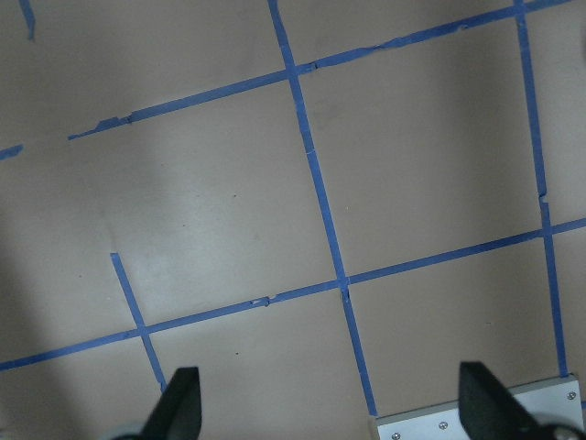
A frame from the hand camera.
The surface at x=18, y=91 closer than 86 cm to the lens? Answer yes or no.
Yes
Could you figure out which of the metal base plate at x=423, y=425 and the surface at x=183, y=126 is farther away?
The metal base plate at x=423, y=425
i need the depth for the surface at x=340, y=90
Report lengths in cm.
44.5 cm
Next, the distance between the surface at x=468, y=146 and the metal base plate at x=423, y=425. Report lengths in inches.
13.7 in
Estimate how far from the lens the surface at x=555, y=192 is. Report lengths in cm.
47.2 cm
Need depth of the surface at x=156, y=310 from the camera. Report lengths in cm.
50.1 cm
